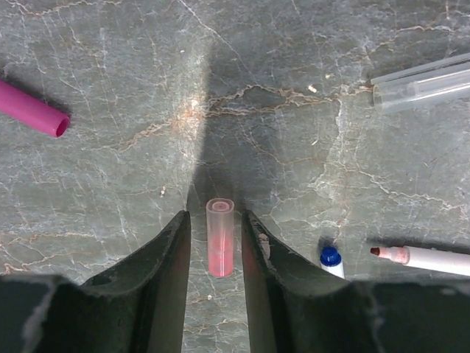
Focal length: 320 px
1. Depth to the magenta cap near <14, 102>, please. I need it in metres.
Its depth is about 0.131 m.
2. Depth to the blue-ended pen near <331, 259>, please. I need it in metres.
Its depth is about 0.148 m.
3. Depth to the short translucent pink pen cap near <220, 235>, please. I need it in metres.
Its depth is about 0.146 m.
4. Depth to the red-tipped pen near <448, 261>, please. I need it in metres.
Its depth is about 0.140 m.
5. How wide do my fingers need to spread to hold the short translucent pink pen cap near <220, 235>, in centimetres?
Around 1.3 cm across.
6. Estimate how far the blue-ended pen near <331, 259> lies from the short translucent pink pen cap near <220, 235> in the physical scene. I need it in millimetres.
About 53 mm.
